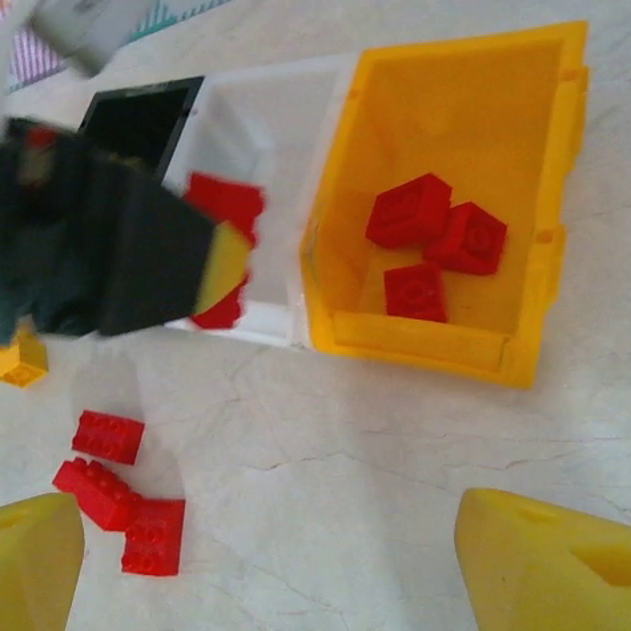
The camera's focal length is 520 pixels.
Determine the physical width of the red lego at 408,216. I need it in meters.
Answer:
0.054 m.
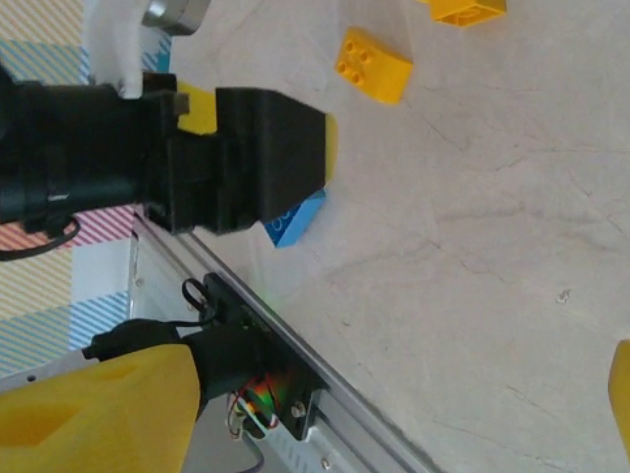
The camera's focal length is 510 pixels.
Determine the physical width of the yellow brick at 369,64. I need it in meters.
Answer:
0.033 m.
